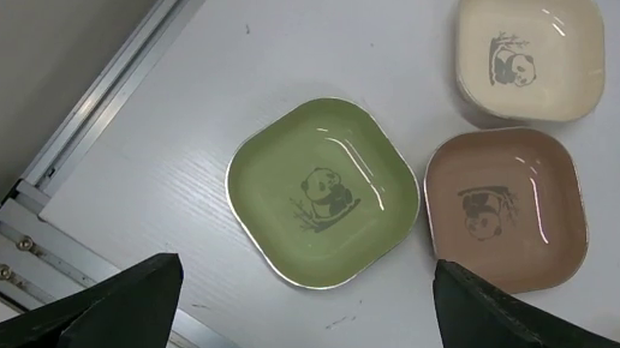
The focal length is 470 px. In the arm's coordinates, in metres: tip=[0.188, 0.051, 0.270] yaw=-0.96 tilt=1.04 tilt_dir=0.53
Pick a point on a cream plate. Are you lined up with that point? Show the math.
Cream plate: at (530, 30)
Going straight down, the gripper lands at: (276, 280)
Gap right in the image ≈ 0.246 m
Gap up in the image ≈ 0.249 m
Image right, in the arm's axes = (cos(yaw), sin(yaw)) = (cos(-0.96), sin(-0.96)) = (0.574, -0.819)
Image up, in the arm's axes = (-sin(yaw), cos(yaw)) = (0.819, 0.574)
Move = gap right * image right + gap up * image up = 0.246 * (0.574, -0.819) + 0.249 * (0.819, 0.574) = (0.345, -0.059) m
Target = tip + move = (0.188, 0.051) + (0.345, -0.059) = (0.533, -0.008) m
Length of the move = sqrt(0.345^2 + (-0.059)^2) = 0.350 m
Lined up (within 0.02 m)? 0.350 >= 0.02, so no
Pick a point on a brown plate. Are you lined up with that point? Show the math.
Brown plate: at (504, 198)
Going straight down, the gripper lands at: (276, 280)
Gap right in the image ≈ 0.210 m
Gap up in the image ≈ 0.077 m
Image right, in the arm's axes = (cos(yaw), sin(yaw)) = (cos(-0.96), sin(-0.96)) = (0.574, -0.819)
Image up, in the arm's axes = (-sin(yaw), cos(yaw)) = (0.819, 0.574)
Move = gap right * image right + gap up * image up = 0.210 * (0.574, -0.819) + 0.077 * (0.819, 0.574) = (0.184, -0.128) m
Target = tip + move = (0.188, 0.051) + (0.184, -0.128) = (0.372, -0.077) m
Length of the move = sqrt(0.184^2 + (-0.128)^2) = 0.224 m
Lined up (within 0.02 m)? 0.224 >= 0.02, so no
